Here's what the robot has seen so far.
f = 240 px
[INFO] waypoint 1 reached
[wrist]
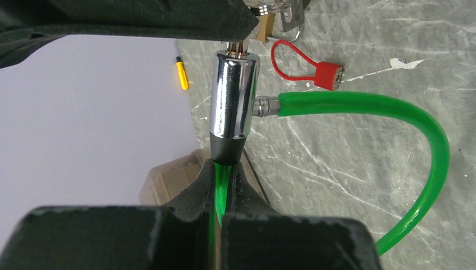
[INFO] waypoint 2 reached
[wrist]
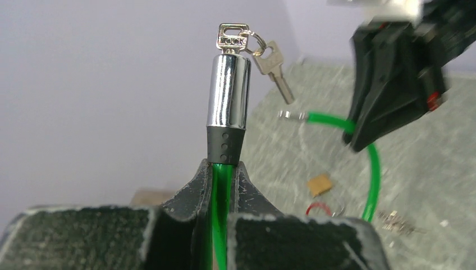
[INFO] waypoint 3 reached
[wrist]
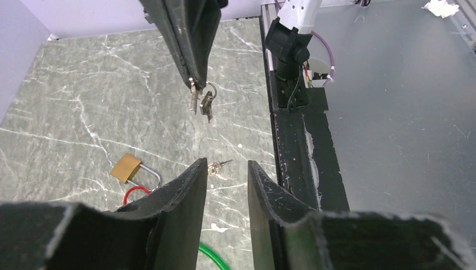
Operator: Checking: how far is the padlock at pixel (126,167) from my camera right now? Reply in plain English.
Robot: Somewhere near 52.2 centimeters.
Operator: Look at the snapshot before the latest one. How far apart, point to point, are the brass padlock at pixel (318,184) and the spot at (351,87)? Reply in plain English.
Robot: About 37.9 centimeters.
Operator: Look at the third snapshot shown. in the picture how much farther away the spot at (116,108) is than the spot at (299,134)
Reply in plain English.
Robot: Approximately 8.9 centimeters.
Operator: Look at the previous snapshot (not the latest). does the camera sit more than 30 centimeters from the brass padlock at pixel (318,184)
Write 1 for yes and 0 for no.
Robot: 1
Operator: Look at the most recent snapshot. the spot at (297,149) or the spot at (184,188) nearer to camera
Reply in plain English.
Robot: the spot at (184,188)
